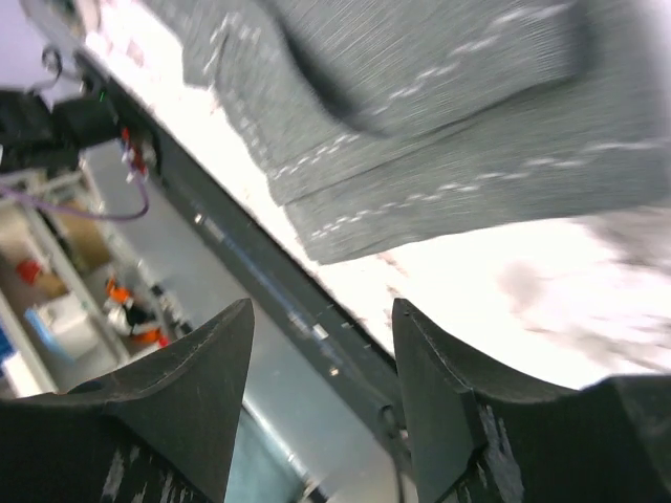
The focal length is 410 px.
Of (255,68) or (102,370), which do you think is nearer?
(255,68)

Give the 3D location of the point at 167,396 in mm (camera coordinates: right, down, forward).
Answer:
(-32, 26, 75)

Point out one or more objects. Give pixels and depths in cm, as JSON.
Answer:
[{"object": "napkin", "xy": [419, 94], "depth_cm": 18.4}]

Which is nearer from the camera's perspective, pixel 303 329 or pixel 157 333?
pixel 303 329

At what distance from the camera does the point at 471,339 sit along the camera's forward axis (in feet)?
0.807

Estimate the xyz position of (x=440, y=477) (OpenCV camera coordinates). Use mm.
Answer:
(21, 45, 82)

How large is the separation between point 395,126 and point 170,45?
0.245m

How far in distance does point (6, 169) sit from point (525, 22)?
20.21 inches

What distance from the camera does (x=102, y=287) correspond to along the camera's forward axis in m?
2.270

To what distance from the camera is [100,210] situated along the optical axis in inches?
40.48

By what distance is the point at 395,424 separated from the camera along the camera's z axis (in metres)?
0.357

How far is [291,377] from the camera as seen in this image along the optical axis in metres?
0.535

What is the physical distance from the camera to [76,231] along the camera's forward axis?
240.0 centimetres

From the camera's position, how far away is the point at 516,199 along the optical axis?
0.178 m

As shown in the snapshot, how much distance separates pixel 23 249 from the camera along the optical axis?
7.504 ft

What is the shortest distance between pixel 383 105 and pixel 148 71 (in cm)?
30.9

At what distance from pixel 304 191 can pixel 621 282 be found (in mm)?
190

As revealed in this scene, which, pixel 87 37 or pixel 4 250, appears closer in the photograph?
pixel 87 37
